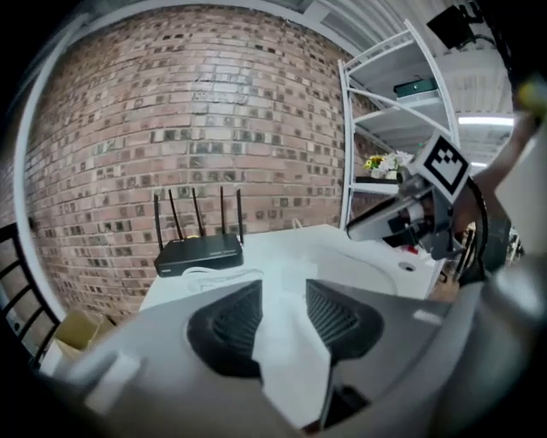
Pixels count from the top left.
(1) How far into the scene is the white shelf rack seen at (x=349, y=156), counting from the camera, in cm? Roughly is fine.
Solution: 67 centimeters
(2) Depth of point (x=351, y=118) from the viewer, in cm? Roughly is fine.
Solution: 62 centimeters
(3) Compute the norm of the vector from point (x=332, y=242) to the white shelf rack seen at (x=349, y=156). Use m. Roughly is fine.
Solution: 0.54 meters
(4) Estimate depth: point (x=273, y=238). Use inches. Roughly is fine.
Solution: 22 inches
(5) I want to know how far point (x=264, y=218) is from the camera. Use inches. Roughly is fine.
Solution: 24 inches
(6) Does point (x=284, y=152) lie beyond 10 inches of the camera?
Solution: yep
